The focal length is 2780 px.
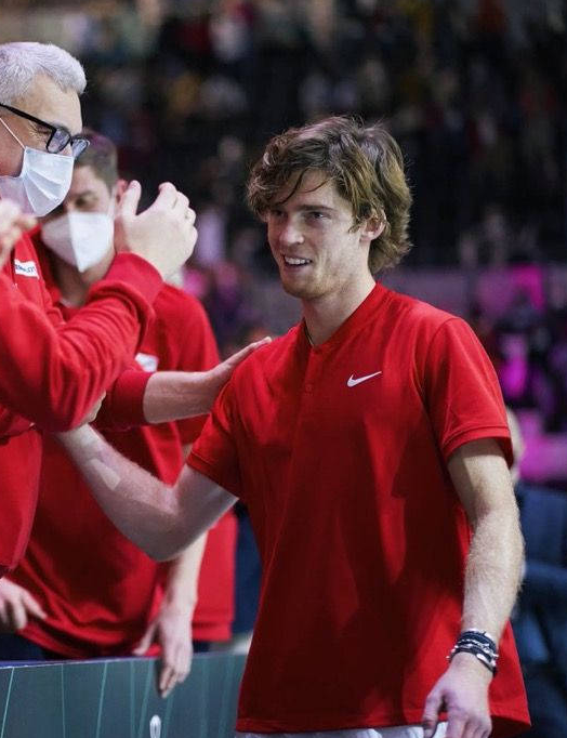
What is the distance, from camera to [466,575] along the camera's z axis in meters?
5.18

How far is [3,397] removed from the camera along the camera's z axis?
5011mm

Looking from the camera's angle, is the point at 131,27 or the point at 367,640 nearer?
the point at 367,640

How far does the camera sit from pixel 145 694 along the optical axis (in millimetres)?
7106

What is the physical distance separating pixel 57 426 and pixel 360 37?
2531 centimetres

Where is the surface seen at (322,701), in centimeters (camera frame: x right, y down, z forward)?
(8, 65, 547)

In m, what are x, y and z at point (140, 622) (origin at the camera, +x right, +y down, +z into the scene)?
(-0.43, 0.75, 8.25)

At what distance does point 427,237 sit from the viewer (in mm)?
26630

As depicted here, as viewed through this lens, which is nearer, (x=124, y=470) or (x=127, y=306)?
(x=127, y=306)

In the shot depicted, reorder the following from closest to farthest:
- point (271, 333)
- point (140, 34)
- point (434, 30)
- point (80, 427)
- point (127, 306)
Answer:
point (127, 306) < point (80, 427) < point (271, 333) < point (434, 30) < point (140, 34)

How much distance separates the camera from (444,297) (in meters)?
24.5

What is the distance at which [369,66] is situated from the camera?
1155 inches

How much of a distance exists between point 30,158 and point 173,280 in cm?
317

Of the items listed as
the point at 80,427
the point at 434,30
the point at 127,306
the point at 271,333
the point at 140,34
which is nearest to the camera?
the point at 127,306

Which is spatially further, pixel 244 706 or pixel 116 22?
pixel 116 22

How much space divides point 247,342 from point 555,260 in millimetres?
8796

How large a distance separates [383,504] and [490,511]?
36 centimetres

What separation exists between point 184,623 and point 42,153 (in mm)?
2467

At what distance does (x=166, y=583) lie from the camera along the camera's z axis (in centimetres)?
819

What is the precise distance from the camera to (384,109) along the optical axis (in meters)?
28.8

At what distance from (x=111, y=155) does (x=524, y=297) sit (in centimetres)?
1464

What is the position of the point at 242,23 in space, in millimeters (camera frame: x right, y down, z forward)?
(-470, -4005, 32266)

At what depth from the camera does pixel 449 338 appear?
555 cm
